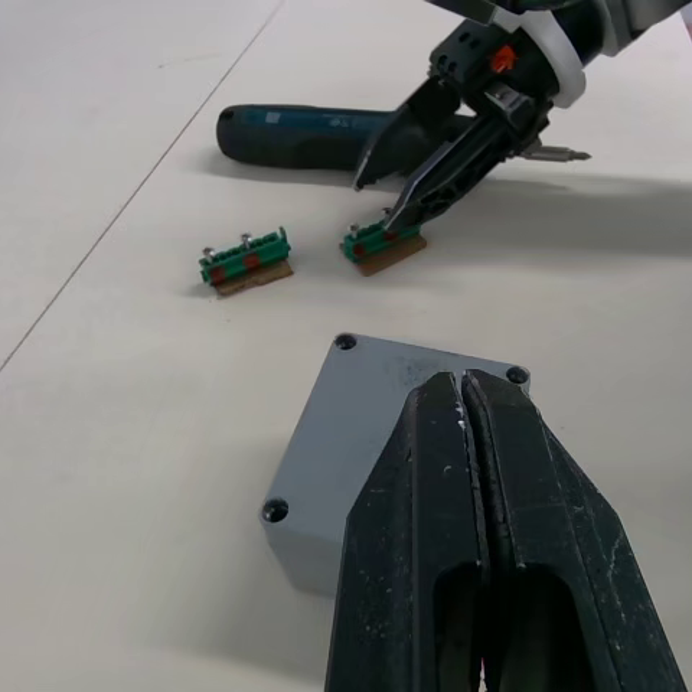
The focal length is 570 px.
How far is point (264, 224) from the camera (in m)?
0.329
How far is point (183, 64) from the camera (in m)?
0.472
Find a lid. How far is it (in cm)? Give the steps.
Position in the image: (348, 434)
Endpoints: (267, 536), (443, 352)
Size in pixels = sqrt((443 - 267)^2 + (536 - 352)^2) = 255 px
True size: about 8.2 cm
Distance from the camera = focal length * true size / size in pixels = 570 * 8.2 / 255 = 18.3 cm
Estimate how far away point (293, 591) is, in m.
0.195
